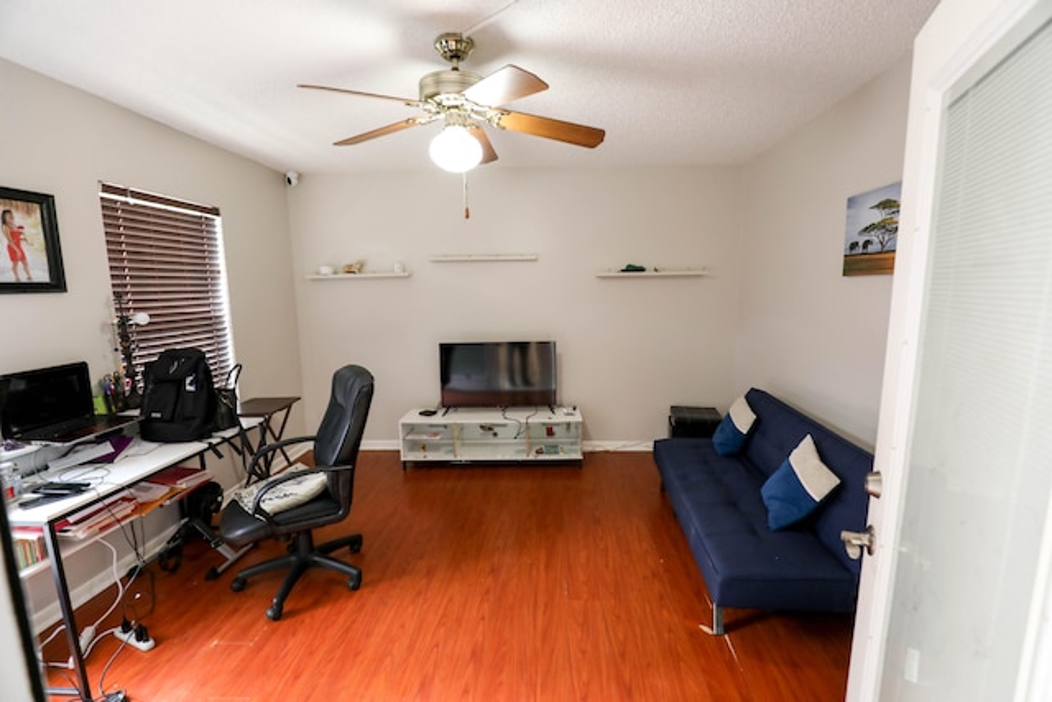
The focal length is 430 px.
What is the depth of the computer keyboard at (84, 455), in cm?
196.8
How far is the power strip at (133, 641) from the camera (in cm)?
189.4
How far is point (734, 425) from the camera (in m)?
2.896
